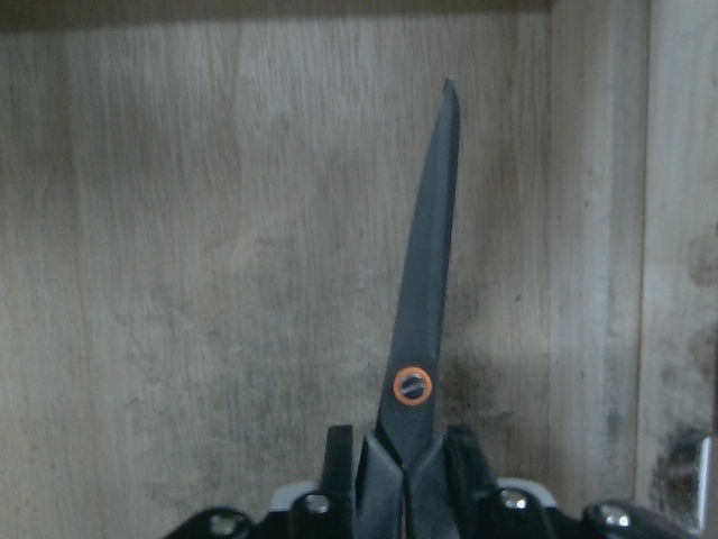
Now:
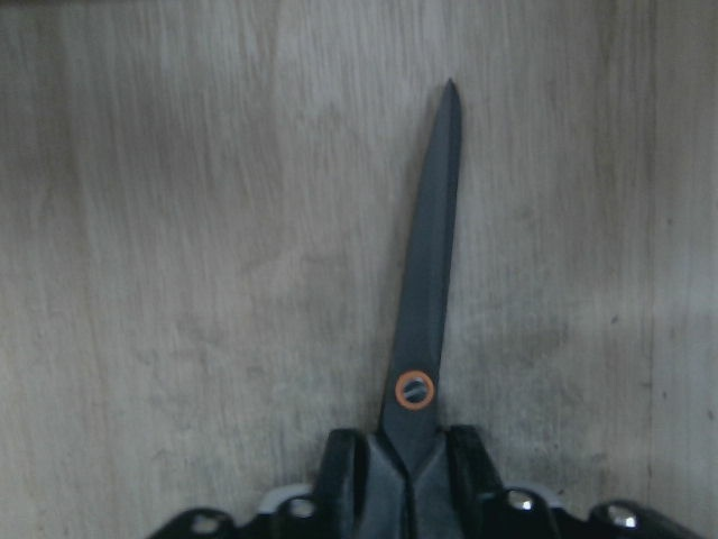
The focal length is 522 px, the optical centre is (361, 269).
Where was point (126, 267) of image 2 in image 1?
[110, 244]
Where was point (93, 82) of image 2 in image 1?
[89, 92]
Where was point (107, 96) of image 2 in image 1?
[100, 103]
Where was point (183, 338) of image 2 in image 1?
[156, 304]
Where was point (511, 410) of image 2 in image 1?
hidden
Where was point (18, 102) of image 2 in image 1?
[28, 107]
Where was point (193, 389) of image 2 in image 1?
[163, 347]
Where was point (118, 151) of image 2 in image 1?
[107, 148]
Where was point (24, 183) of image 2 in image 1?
[30, 172]
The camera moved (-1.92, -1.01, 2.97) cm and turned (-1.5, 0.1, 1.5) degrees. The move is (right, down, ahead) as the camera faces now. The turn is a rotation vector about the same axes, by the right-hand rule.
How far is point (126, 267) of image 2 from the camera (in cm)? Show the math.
Same point in image 1: (110, 244)
Lens distortion: small
Corrected for the turn = (110, 244) rotated by (1.5, -0.1, -1.5) degrees = (108, 237)
Shift in y = 237 - 267 = -30 px
Pixels from centre = 237 - 269 = -32 px
Depth = (focal length × move down - pixels from centre × move ahead) / shift = (522 × (-1.01) - (-32) × 2.97) / (-30) = (-527.22 - (-95.04)) / (-30) = -432.18 / (-30) = 14.4 cm
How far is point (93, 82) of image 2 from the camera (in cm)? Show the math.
Same point in image 1: (89, 92)
Lens distortion: small
Corrected for the turn = (89, 92) rotated by (1.5, -0.1, -1.5) degrees = (81, 84)
Shift in x = 81 - 93 = -12 px
Pixels from centre = 81 - 361 = -280 px
Depth = (focal length × move right - pixels from centre × move ahead) / shift = (522 × (-1.92) - (-280) × 2.97) / (-12) = (-1002.24 - (-831.6)) / (-12) = -170.64 / (-12) = 14.2 cm
